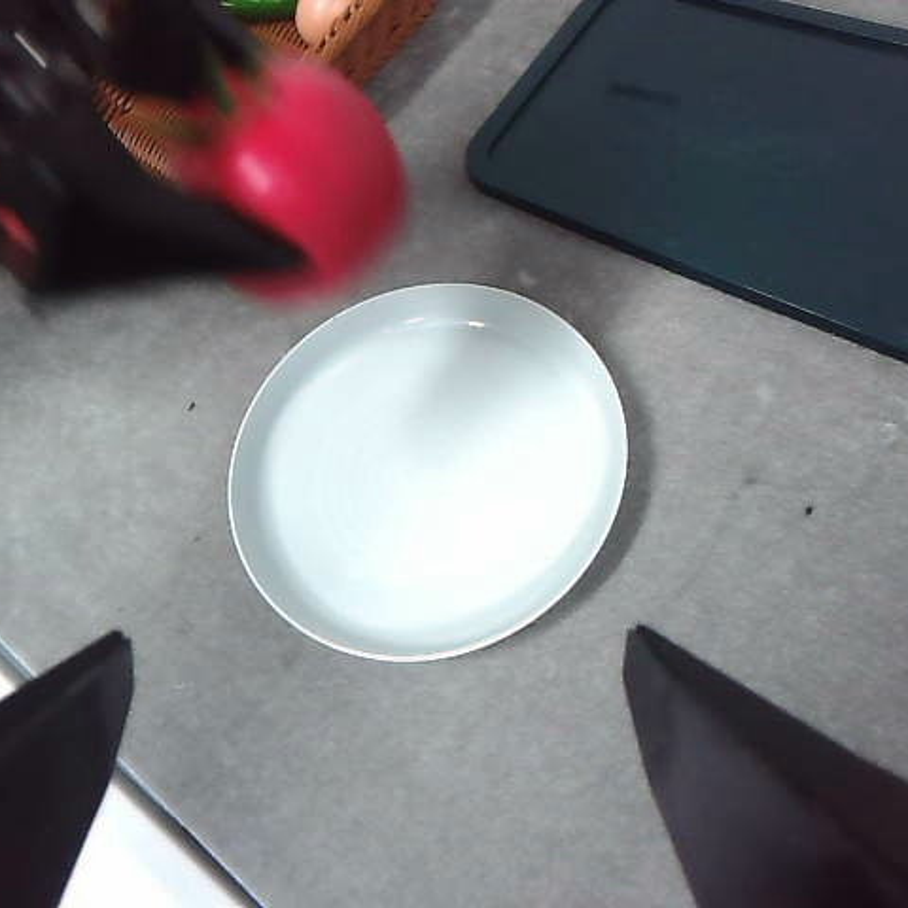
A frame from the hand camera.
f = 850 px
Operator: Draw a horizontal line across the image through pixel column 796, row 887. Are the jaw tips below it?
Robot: No.
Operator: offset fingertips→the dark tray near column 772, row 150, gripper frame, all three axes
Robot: 0.189 m right, 0.058 m up, 0.332 m forward.
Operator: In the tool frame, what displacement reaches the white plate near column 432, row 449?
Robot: 0.025 m right, 0.073 m down, 0.272 m forward.
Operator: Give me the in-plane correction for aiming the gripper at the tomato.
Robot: 0.022 m left, 0.063 m up.
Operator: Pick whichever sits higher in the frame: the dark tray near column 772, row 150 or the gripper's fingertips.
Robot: The dark tray near column 772, row 150.
